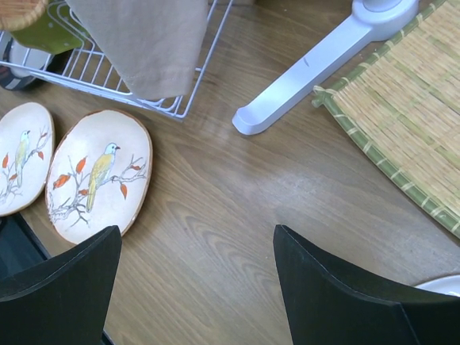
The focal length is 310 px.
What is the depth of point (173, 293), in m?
0.37
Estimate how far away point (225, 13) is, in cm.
40.4
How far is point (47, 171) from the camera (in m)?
0.50
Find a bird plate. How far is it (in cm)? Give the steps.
Position in the image: (17, 160)
Edge pixels: (0, 215), (33, 102)
Size in pixels = sqrt((33 - 0)^2 + (215 - 102)^2) = 118 px
Actual size ≈ 20.1 cm
Depth = focal length * actual size / size in pixels = 310 * 20.1 / 118 = 52.8 cm
